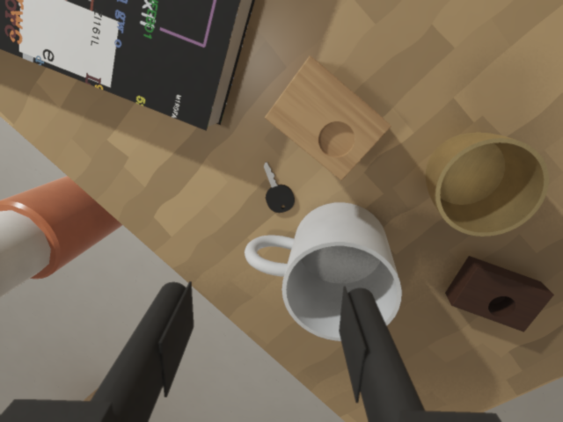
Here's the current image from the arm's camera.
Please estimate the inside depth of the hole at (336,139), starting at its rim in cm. 0.4
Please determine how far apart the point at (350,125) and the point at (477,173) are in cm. 13.2
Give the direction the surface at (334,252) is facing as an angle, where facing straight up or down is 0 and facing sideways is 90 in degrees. 0
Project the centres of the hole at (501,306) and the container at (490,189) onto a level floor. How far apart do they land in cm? 12.1
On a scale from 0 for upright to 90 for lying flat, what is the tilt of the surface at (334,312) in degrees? 0
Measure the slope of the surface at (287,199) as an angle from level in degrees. 0
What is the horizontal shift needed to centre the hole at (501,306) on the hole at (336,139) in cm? 20.9
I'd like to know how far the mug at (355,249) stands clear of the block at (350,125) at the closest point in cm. 4.1
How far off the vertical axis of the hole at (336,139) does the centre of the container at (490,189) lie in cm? 10.9
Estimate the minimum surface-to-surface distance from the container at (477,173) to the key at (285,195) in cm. 10.9
